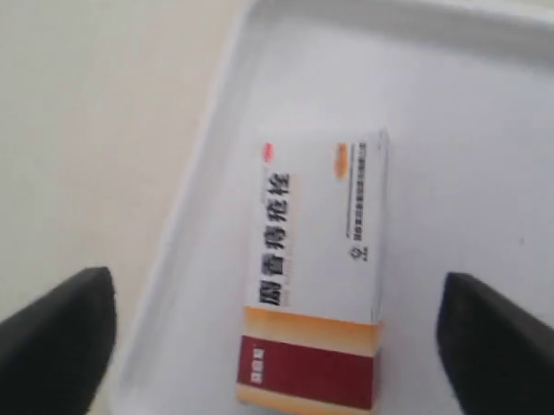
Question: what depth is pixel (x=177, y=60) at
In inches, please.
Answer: 11.0

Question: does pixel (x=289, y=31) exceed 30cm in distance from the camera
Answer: No.

